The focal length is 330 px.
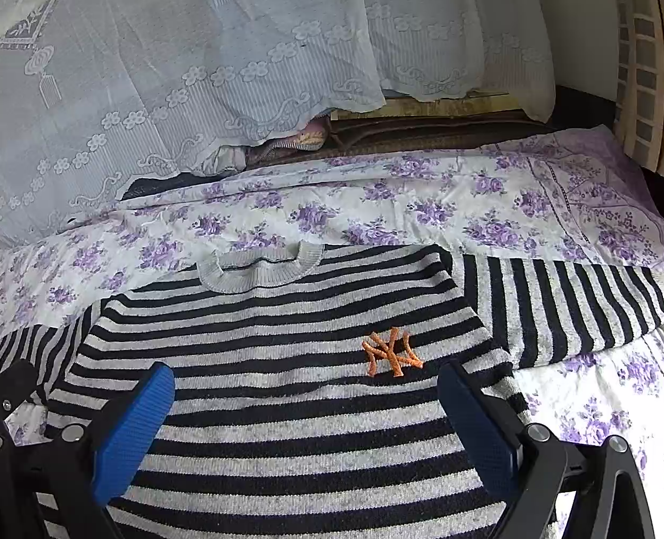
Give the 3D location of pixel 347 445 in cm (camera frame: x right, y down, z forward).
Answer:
(1.2, 11.5, 19.4)

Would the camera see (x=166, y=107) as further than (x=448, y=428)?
Yes

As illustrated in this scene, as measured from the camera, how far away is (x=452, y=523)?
140 mm

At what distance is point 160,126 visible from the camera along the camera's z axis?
0.559 metres

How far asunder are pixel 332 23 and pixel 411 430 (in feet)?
1.943

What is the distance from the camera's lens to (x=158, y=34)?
1.458 ft

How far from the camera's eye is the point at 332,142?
633mm

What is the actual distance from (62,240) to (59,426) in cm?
46.7

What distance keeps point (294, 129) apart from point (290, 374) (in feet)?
1.553

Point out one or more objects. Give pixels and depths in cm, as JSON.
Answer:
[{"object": "sweater", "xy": [295, 442], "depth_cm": 19.8}]

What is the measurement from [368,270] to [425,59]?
0.439m

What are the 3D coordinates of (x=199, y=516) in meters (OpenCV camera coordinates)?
(-0.081, 0.159, 0.153)

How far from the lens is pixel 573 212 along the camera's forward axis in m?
0.375

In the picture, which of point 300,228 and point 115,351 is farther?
point 300,228

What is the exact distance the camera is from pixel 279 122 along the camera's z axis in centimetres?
56.2

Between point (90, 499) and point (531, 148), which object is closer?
point (90, 499)

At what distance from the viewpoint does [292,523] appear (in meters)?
0.152

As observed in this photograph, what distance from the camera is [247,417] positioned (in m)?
0.215
